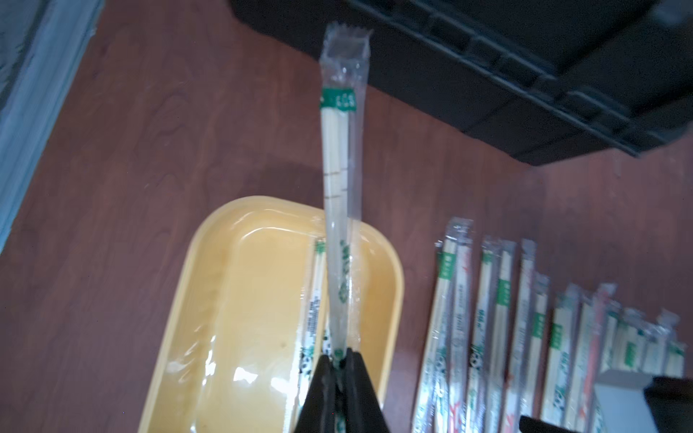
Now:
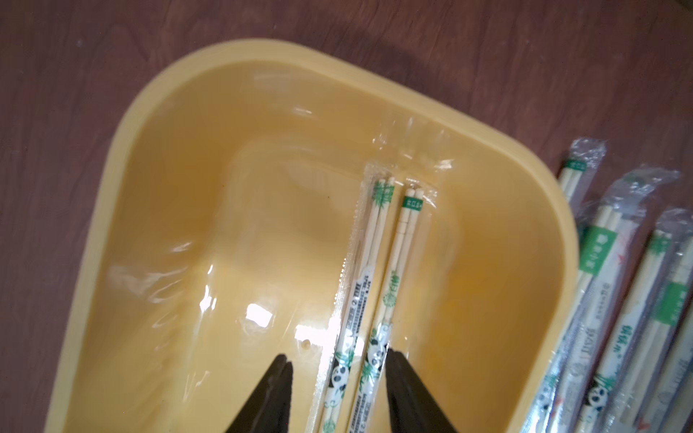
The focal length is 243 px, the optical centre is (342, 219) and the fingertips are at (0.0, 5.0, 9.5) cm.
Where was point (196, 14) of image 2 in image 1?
[211, 164]
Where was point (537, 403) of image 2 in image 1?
[437, 368]
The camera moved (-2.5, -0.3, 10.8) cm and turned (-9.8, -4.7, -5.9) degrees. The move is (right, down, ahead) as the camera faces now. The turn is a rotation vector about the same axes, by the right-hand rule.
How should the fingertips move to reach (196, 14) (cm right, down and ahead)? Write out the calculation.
In image 1: (211, 164)
Lens distortion: small
With the camera's turn undone = (211, 164) rotated by (9.8, 4.7, 5.9) degrees = (237, 109)
Parallax in y = 109 - 14 = 95 px
Pixels from centre = 109 - 219 = -110 px
Depth = (focal length * move down - pixels from centre * move ahead) / parallax = (243 * (-0.3) - (-110) * 10.8) / 95 = (-72.9 - (-1188)) / 95 = 1115.1 / 95 = 11.7 cm
Right of the camera: about -7.0 cm
Down from the camera: about -9.3 cm
Offset = (right, down, depth) - fingertips = (-7.0, -9.3, 11.7) - (0.0, 5.0, 9.5) = (-7.0, -14.3, 2.2) cm
Would closing now pinch that exact spot? no
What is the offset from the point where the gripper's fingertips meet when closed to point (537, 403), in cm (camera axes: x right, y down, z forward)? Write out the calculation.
In image 1: (437, 368)
Lens distortion: small
With the camera's turn undone = (437, 368) rotated by (9.8, 4.7, 5.9) degrees = (438, 329)
Parallax in x = 438 - 537 = -99 px
Pixels from centre = 438 - 342 = 96 px
Depth = (focal length * move right - pixels from centre * move ahead) / parallax = (243 * (-2.5) - 96 * 10.8) / (-99) = (-607.5 - 1036.8) / (-99) = -1644.3 / (-99) = 16.6 cm
Right of the camera: about 13.4 cm
Down from the camera: about 11.8 cm
Offset = (right, down, depth) - fingertips = (13.4, 11.8, 16.6) - (0.0, 5.0, 9.5) = (13.4, 6.8, 7.1) cm
Would closing now pinch that exact spot? no
